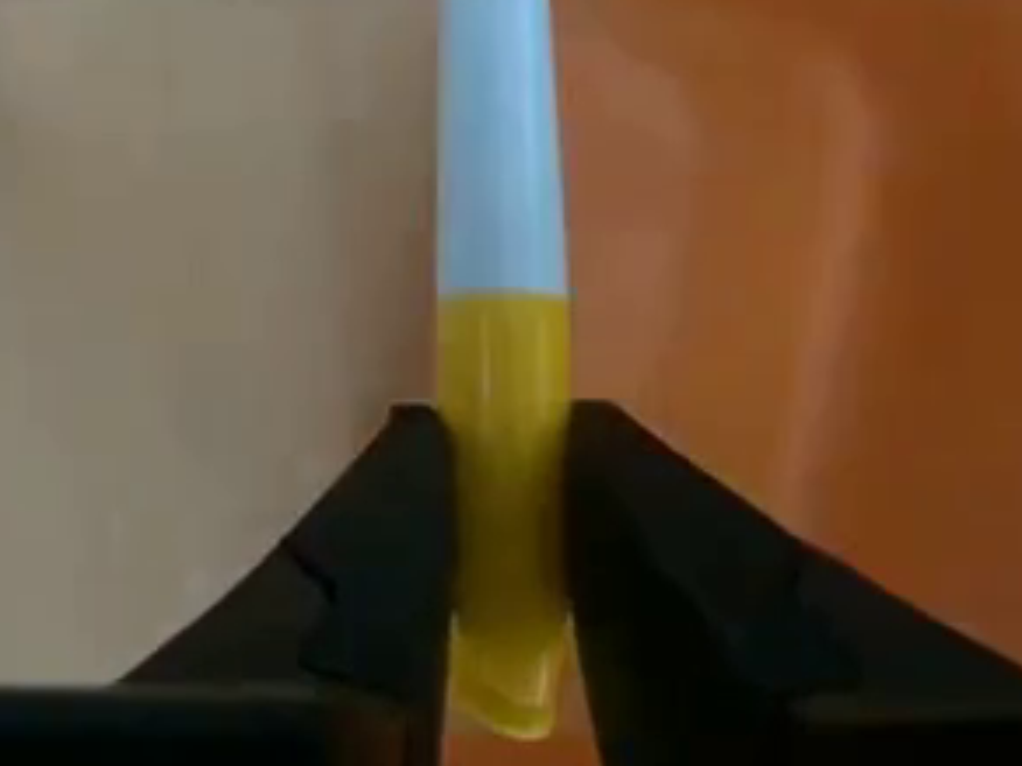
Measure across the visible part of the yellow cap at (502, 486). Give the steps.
Real span ≈ 3.5 cm
Opposite edges: (502, 295), (502, 732)
Apparent span = 732 - 295 = 437 px
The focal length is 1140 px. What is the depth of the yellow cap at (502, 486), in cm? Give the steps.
Depth = focal length × real span / apparent span = 1140 × 3.5 / 437 = 9.1 cm
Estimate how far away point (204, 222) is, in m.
0.230
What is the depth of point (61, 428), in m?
0.220
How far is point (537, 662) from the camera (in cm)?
9.0
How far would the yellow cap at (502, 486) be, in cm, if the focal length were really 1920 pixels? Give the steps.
Depth = focal length × real span / apparent span = 1920 × 3.5 / 437 = 15.4 cm
